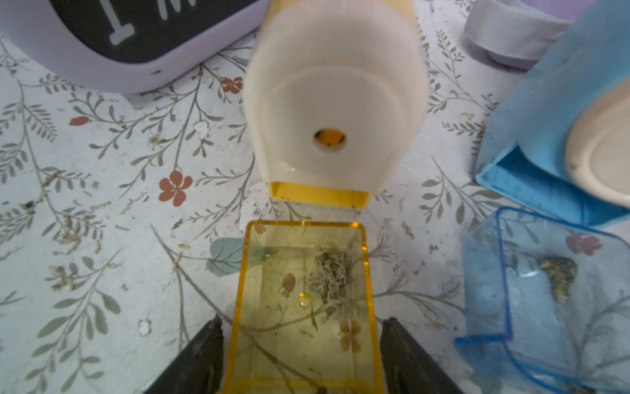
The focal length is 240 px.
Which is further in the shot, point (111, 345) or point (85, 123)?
point (85, 123)

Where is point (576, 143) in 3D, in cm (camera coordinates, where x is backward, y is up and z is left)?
(-8.4, 1.6, -8.6)

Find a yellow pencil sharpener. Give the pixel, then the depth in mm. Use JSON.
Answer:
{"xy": [334, 100], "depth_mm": 53}

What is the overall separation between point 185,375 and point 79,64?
13.7 centimetres

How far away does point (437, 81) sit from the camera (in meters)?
0.17

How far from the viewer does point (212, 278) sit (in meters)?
0.11

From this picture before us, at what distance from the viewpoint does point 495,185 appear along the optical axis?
13.2 centimetres

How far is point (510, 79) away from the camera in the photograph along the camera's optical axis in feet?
0.58

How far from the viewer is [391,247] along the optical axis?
0.389ft

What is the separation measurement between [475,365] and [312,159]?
101 millimetres

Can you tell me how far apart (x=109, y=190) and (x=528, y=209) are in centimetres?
22.0

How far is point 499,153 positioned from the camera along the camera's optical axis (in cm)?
11.7

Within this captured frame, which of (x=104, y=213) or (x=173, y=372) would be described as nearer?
(x=173, y=372)

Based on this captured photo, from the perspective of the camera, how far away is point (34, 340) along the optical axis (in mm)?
91

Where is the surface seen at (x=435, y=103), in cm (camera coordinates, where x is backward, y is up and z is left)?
(-16.2, 5.7, -7.8)

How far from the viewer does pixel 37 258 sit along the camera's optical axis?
0.340ft

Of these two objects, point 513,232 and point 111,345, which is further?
point 513,232

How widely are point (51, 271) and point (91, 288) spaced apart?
0.02 m

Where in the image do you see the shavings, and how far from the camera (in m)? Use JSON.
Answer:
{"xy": [329, 276], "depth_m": 0.109}
